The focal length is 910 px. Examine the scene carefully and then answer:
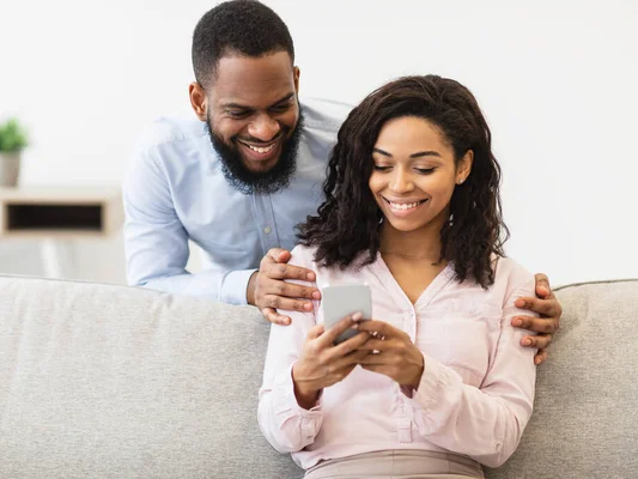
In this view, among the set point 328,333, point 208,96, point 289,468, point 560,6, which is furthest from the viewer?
point 560,6

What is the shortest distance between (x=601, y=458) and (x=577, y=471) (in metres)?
0.05

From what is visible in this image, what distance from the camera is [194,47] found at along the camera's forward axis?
2.08 metres

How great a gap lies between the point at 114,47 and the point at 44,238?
839 mm

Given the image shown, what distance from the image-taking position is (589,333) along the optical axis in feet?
5.68

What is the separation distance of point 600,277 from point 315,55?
1.41 meters

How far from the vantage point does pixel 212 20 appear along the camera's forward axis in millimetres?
2037

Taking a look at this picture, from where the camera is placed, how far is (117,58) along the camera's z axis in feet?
12.3

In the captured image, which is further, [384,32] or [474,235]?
[384,32]

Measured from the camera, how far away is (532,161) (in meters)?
3.49

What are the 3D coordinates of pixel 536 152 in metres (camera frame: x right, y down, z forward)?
(0.83, -0.33, 3.48)

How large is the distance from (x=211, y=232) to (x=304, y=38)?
1.53m

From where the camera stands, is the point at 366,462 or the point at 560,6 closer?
the point at 366,462

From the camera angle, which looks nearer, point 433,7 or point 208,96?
point 208,96

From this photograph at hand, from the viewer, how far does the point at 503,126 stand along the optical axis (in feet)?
11.4

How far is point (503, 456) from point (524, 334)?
0.22m

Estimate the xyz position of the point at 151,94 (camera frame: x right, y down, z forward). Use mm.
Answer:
(-693, -601, 3750)

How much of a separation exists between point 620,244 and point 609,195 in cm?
20

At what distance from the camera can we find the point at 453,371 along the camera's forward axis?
4.91 ft

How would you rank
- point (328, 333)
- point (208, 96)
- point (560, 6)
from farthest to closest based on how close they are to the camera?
point (560, 6)
point (208, 96)
point (328, 333)

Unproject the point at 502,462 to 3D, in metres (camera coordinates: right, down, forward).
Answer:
(0.32, 0.39, 1.57)

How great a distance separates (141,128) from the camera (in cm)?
378

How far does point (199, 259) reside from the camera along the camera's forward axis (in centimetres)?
389
